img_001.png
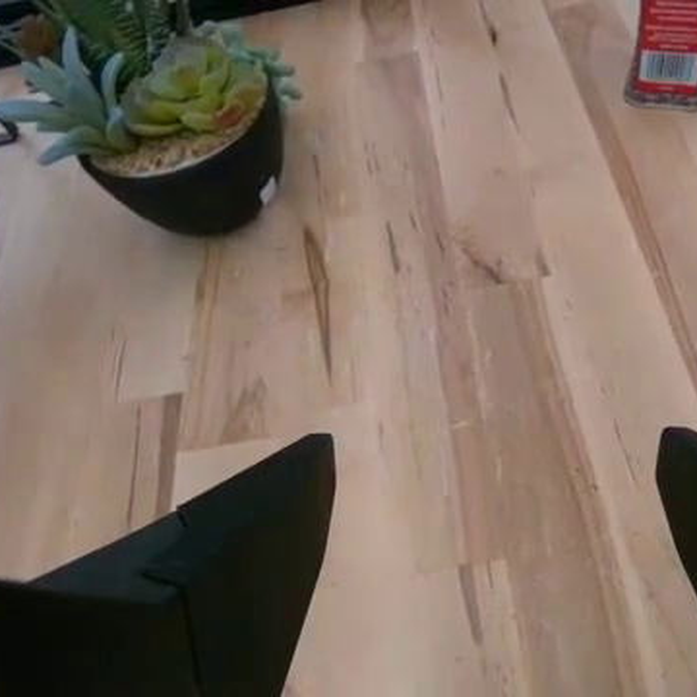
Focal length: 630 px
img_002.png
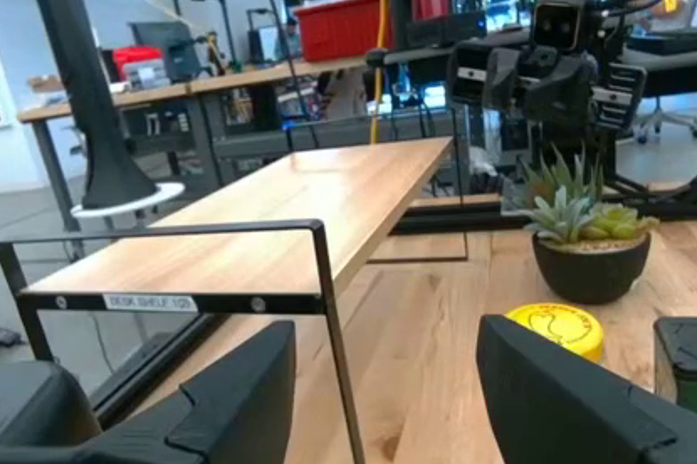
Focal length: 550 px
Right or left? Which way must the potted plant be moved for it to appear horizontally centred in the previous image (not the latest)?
Right
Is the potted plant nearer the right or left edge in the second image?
Right
